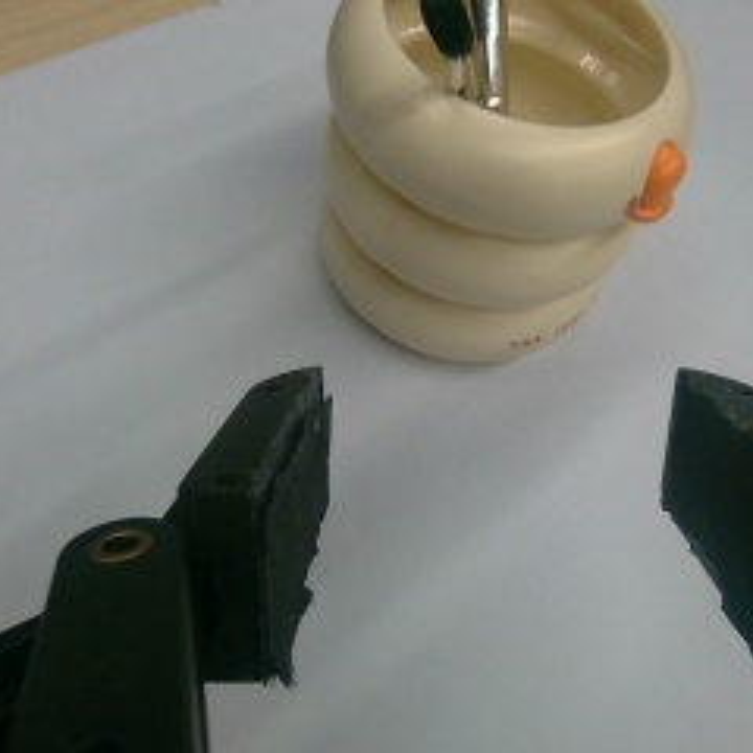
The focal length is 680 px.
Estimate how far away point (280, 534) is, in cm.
7.6
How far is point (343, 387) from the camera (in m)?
0.228
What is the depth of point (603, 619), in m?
0.207
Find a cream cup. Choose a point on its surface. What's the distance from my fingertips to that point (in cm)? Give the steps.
Where the fingertips would meet: at (497, 421), depth: about 11.4 cm
Cream cup: at (547, 174), depth: about 16.1 cm
Forward = object depth - fingertip depth = 16.1 - 11.4 = 4.7 cm
Right of the fingertips: about 1.6 cm
Down from the fingertips: about -5.5 cm
Total distance = sqrt(forward^2 + right^2 + down^2) = sqrt(4.7^2 + 1.6^2 + (-5.5)^2) = 7.4 cm
